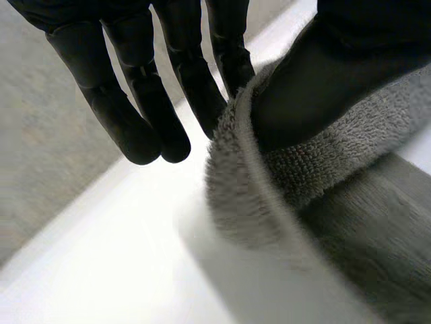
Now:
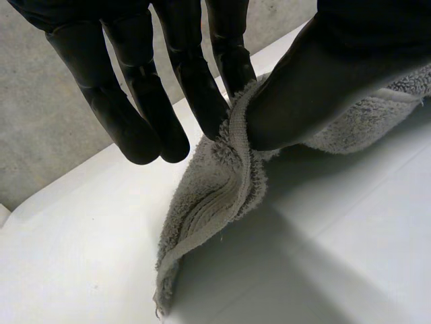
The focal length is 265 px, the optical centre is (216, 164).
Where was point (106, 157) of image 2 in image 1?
[83, 203]
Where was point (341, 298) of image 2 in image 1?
out of view
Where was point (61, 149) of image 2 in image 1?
[36, 201]
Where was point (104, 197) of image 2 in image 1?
[79, 257]
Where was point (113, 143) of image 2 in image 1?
[91, 184]
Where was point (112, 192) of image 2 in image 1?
[87, 249]
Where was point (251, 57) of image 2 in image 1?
hidden
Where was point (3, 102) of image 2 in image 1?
out of view
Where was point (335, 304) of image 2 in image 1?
out of view
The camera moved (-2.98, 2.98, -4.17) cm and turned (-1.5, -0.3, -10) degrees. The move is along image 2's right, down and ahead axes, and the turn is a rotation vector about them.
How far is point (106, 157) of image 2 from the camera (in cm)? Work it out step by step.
In image 1: (83, 203)
Lens distortion: small
Corrected for the turn = (83, 203) rotated by (1.5, 0.3, 10) degrees = (81, 172)
Shift in x = 81 - 106 = -25 px
Pixels from centre = 81 - 216 = -135 px
Depth = (focal length · move right - pixels from centre · move ahead) / shift = (265 · (-2.98) - (-135) · (-4.17)) / (-25) = (-789.7 - 562.95) / (-25) = -1352.65 / (-25) = 54.1 cm
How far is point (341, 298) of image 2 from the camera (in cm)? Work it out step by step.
In image 1: out of view, so can't triangulate
Depth ≈ 12.8 cm
